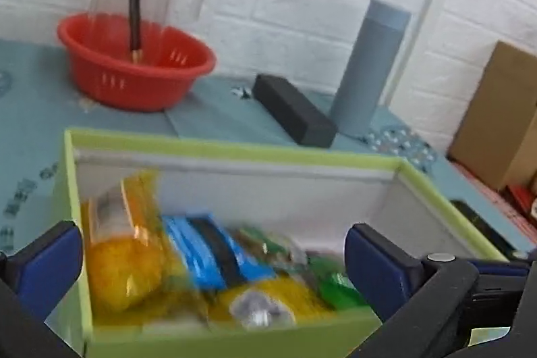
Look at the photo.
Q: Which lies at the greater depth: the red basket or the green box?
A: red basket
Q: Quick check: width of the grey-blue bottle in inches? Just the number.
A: 2.2
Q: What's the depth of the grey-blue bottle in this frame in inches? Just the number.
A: 24.3
